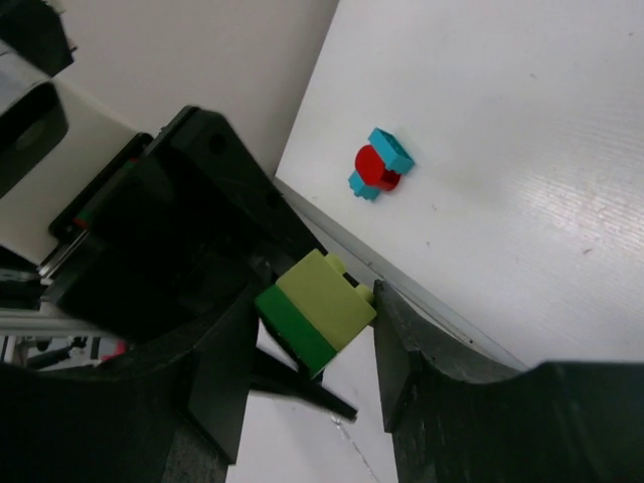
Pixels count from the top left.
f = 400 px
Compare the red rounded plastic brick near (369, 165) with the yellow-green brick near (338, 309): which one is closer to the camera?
The yellow-green brick.
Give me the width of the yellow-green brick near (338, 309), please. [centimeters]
2 centimetres.
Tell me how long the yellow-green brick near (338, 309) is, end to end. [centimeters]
3 centimetres.
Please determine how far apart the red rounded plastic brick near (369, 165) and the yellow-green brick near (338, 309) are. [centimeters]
39 centimetres.
